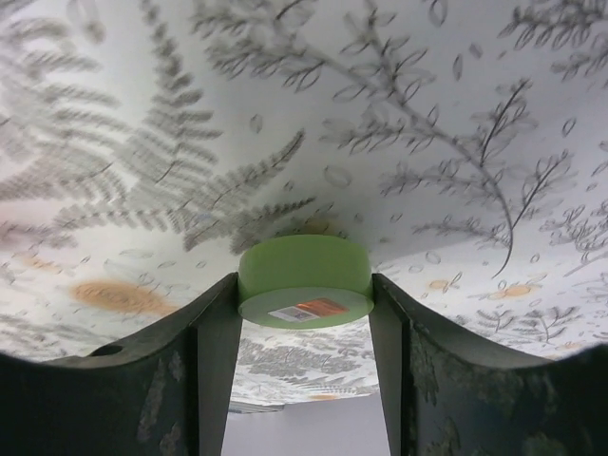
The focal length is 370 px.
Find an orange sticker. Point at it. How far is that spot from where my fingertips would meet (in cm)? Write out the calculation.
Where the fingertips would meet: pixel (303, 280), depth: about 14.9 cm
Orange sticker: pixel (321, 308), depth: about 13.7 cm
Forward = object depth - fingertip depth = 13.7 - 14.9 = -1.2 cm
Right of the fingertips: about 0.7 cm
Down from the fingertips: about 0.9 cm
Distance = sqrt(forward^2 + right^2 + down^2) = sqrt((-1.2)^2 + 0.7^2 + 0.9^2) = 1.7 cm
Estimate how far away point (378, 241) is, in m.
0.14
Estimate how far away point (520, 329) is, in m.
0.24
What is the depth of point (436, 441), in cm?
7.2
